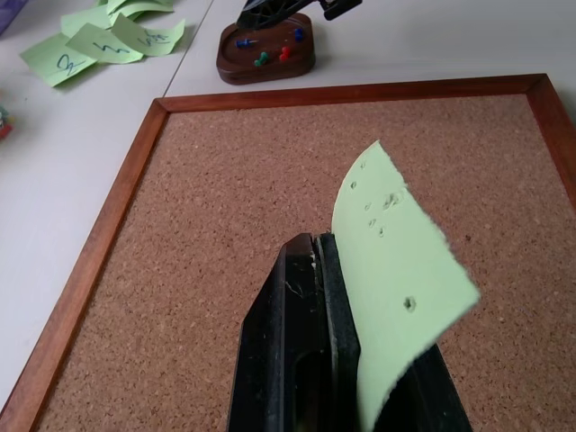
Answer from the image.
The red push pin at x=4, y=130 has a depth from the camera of 33.2 centimeters.
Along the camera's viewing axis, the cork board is 22.9 centimeters out.
